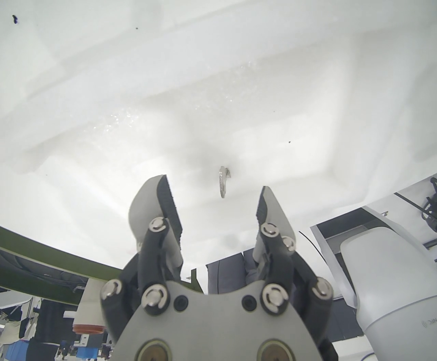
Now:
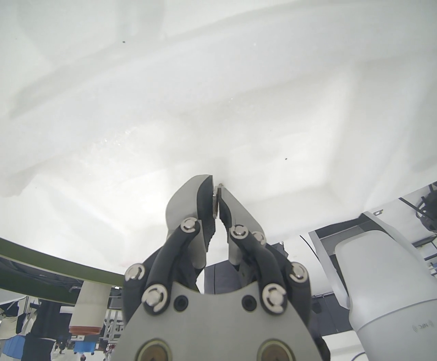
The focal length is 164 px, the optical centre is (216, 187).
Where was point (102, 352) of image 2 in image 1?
[105, 359]
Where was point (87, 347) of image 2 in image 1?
[89, 353]
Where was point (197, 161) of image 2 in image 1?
[202, 145]
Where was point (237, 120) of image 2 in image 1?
[240, 102]
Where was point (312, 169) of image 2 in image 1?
[314, 153]
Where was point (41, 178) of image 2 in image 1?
[52, 163]
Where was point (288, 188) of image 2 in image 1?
[291, 174]
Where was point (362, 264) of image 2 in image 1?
[368, 261]
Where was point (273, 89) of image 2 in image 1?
[274, 71]
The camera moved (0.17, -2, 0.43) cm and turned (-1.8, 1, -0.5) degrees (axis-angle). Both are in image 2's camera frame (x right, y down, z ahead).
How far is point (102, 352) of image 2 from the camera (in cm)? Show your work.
Match in image 1: (105, 359)
Lens distortion: too large to triangulate
Depth by eye ≈ 308.6 cm
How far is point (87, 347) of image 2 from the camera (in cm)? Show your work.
Match in image 1: (89, 353)
Lens distortion: too large to triangulate
Depth by eye ≈ 296.9 cm
